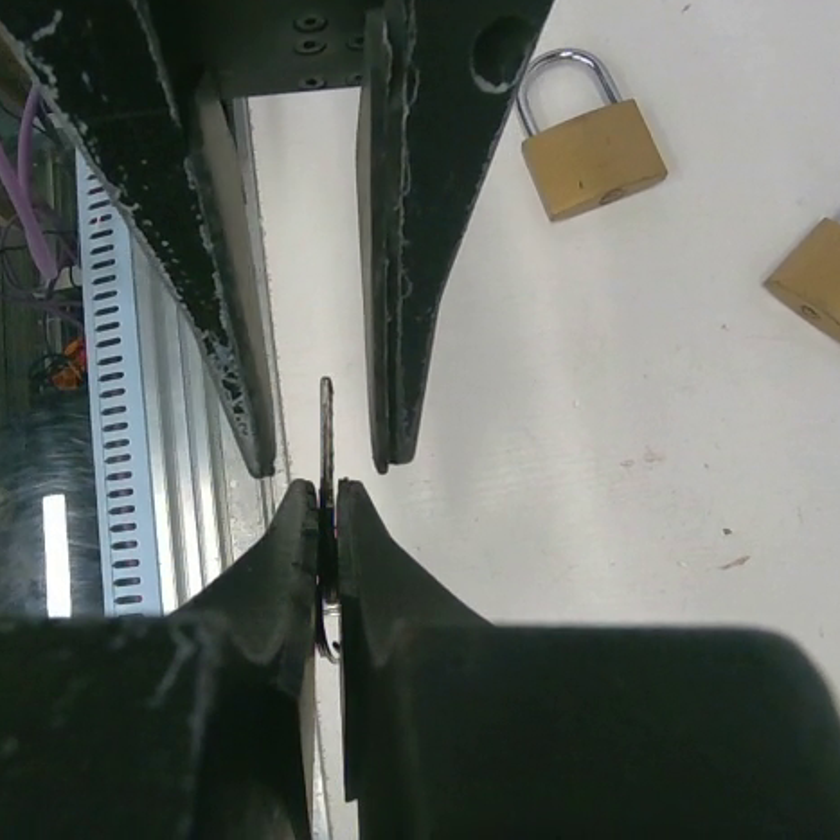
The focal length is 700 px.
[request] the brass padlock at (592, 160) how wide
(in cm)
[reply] The brass padlock at (592, 160) is approximately 6.7 centimeters in width.
